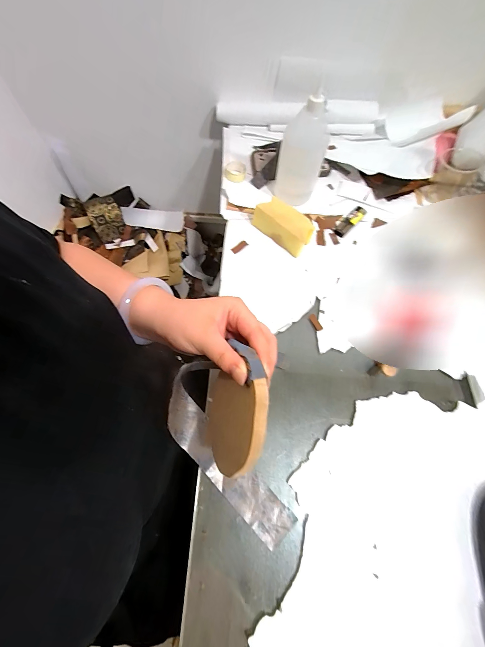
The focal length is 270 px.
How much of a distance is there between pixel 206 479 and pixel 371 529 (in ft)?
0.71

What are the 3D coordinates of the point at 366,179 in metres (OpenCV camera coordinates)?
(0.255, -0.296, 0.558)

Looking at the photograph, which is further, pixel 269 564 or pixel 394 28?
pixel 394 28

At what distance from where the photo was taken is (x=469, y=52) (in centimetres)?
50.6

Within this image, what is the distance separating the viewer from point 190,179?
2.879 feet

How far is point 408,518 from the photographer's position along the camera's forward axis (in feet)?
1.14

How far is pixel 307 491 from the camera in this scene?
353 mm

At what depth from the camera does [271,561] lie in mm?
325

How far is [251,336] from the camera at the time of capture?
10.12 inches

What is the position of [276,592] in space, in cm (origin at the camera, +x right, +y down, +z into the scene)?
(3.9, 31.2, 31.5)

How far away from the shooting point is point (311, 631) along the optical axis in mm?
302

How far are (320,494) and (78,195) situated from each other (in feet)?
3.43

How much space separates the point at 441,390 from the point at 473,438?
73 millimetres

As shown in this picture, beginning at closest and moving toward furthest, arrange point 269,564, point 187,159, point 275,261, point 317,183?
point 269,564, point 275,261, point 317,183, point 187,159

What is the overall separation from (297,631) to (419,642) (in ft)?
0.43

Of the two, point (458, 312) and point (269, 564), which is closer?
point (269, 564)

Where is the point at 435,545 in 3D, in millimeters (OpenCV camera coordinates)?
(238, 272, 333)

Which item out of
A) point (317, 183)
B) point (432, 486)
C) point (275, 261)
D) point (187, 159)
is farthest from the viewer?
point (187, 159)

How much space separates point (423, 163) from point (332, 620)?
2.420 feet

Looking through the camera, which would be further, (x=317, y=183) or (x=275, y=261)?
(x=317, y=183)

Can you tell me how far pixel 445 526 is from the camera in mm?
341

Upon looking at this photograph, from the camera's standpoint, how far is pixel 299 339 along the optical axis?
435 mm

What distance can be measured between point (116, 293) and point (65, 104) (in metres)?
0.69
